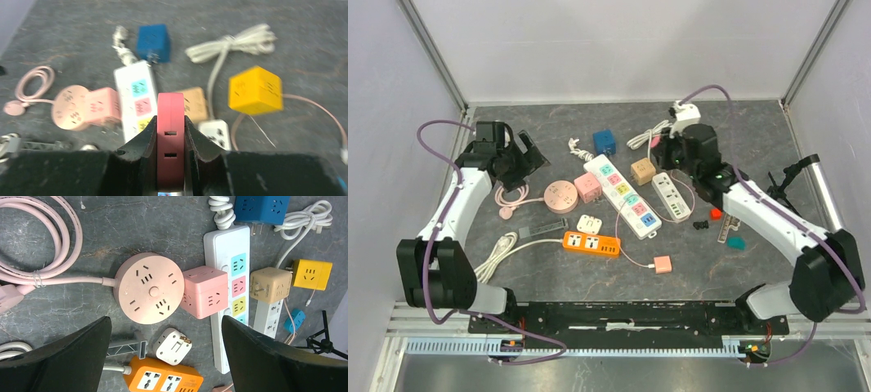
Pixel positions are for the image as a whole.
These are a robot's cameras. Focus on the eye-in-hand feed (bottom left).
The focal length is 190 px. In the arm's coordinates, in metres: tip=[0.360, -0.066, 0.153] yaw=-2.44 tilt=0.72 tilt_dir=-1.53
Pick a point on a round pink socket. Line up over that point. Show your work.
Round pink socket: pixel (148, 286)
Where the gripper would land: (123, 284)
Gap right in the image ~ 0.034 m
Gap up in the image ~ -0.008 m
Image right, in the arm's axes = (cos(yaw), sin(yaw)) = (cos(-2.44), sin(-2.44)) = (-0.764, -0.645)
Image up, in the arm's axes = (-sin(yaw), cos(yaw)) = (0.645, -0.764)
Move = gap right * image right + gap up * image up = 0.034 * (-0.764, -0.645) + (-0.008) * (0.645, -0.764) = (-0.031, -0.016) m
Target = tip + move = (0.360, -0.066) + (-0.031, -0.016) = (0.329, -0.082) m
Distance to move = sqrt((-0.031)**2 + (-0.016)**2) = 0.035 m
Lined up before the move (within 0.02 m)? 0.035 >= 0.02, so no
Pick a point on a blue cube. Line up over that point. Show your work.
Blue cube: pixel (262, 204)
Where the gripper would land: (123, 284)
Gap right in the image ~ 0.204 m
Gap up in the image ~ 0.102 m
Image right, in the arm's axes = (cos(yaw), sin(yaw)) = (cos(-2.44), sin(-2.44)) = (-0.764, -0.645)
Image up, in the arm's axes = (-sin(yaw), cos(yaw)) = (0.645, -0.764)
Move = gap right * image right + gap up * image up = 0.204 * (-0.764, -0.645) + 0.102 * (0.645, -0.764) = (-0.090, -0.210) m
Target = tip + move = (0.360, -0.066) + (-0.090, -0.210) = (0.270, -0.276) m
Distance to move = sqrt((-0.090)**2 + (-0.210)**2) = 0.228 m
Lined up before the move (within 0.02 m)? 0.228 >= 0.02, so no
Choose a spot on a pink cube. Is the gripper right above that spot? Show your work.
Pink cube: pixel (204, 291)
Where the gripper would land: (123, 284)
Gap right in the image ~ 0.106 m
Gap up in the image ~ -0.016 m
Image right, in the arm's axes = (cos(yaw), sin(yaw)) = (cos(-2.44), sin(-2.44)) = (-0.764, -0.645)
Image up, in the arm's axes = (-sin(yaw), cos(yaw)) = (0.645, -0.764)
Move = gap right * image right + gap up * image up = 0.106 * (-0.764, -0.645) + (-0.016) * (0.645, -0.764) = (-0.091, -0.056) m
Target = tip + move = (0.360, -0.066) + (-0.091, -0.056) = (0.269, -0.122) m
Distance to move = sqrt((-0.091)**2 + (-0.056)**2) = 0.107 m
Lined up (within 0.02 m)? 0.107 >= 0.02, so no
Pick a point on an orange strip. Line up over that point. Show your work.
Orange strip: pixel (163, 381)
Where the gripper would land: (123, 284)
Gap right in the image ~ 0.056 m
Gap up in the image ~ -0.185 m
Image right, in the arm's axes = (cos(yaw), sin(yaw)) = (cos(-2.44), sin(-2.44)) = (-0.764, -0.645)
Image up, in the arm's axes = (-sin(yaw), cos(yaw)) = (0.645, -0.764)
Move = gap right * image right + gap up * image up = 0.056 * (-0.764, -0.645) + (-0.185) * (0.645, -0.764) = (-0.162, 0.105) m
Target = tip + move = (0.360, -0.066) + (-0.162, 0.105) = (0.198, 0.039) m
Distance to move = sqrt((-0.162)**2 + 0.105**2) = 0.193 m
Lined up before the move (within 0.02 m)? 0.193 >= 0.02, so no
